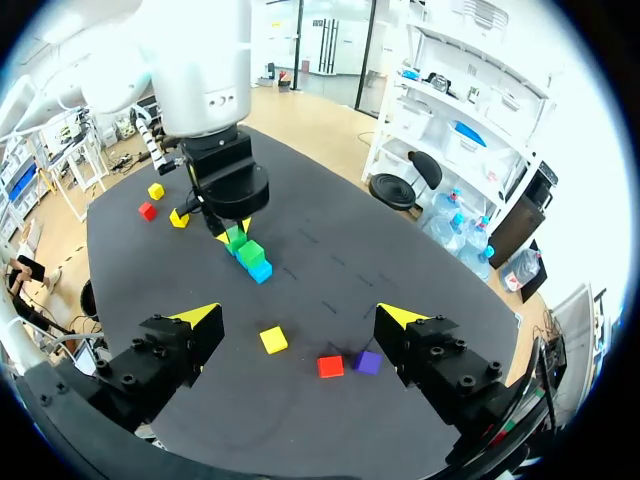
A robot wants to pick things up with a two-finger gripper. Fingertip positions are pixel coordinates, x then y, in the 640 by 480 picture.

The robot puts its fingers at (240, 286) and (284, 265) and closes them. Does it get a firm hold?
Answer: No

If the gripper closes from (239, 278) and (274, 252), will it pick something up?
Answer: Yes

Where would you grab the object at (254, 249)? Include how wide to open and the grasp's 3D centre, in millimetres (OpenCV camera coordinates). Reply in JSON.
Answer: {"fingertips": [[243, 274], [267, 253]], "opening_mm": 54, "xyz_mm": [-82, 51, 338]}

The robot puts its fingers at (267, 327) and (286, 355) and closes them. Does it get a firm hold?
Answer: Yes

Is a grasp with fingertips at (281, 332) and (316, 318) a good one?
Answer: No

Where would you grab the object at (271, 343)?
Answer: [[258, 348], [290, 335]]

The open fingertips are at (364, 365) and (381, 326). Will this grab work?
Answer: No

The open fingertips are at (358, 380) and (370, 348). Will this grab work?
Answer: Yes

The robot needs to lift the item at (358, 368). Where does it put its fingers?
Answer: [[349, 359], [380, 368]]

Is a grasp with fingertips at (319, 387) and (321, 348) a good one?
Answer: Yes

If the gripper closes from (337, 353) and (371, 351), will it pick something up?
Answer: No

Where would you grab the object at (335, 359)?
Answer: [[309, 369], [346, 366]]

